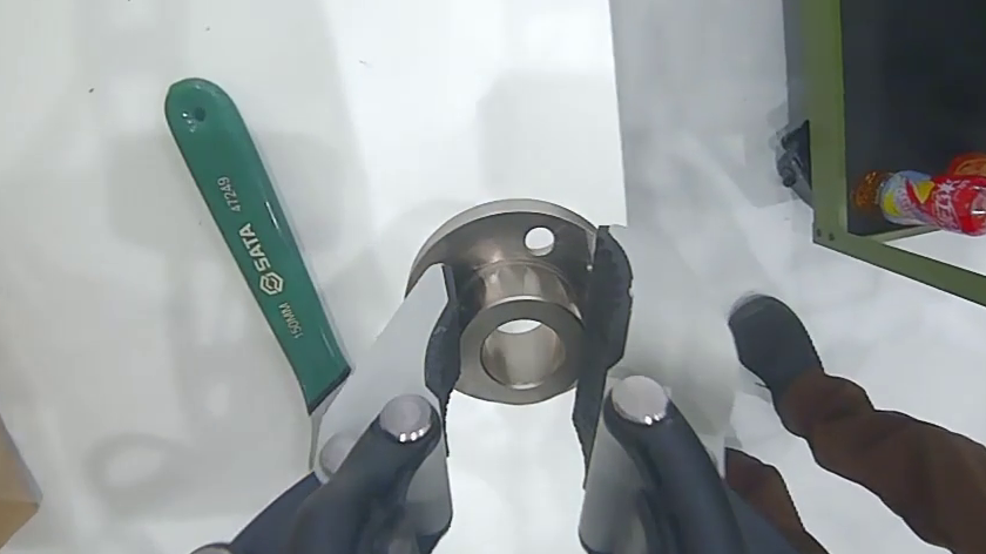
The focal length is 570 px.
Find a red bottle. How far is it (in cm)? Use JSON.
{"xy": [957, 195], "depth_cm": 57.4}
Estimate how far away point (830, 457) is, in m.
0.748
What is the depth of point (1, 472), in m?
0.201
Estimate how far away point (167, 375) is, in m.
0.203
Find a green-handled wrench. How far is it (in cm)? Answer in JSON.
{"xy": [258, 248], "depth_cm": 18.3}
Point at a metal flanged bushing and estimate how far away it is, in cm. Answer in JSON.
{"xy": [514, 344], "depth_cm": 13.6}
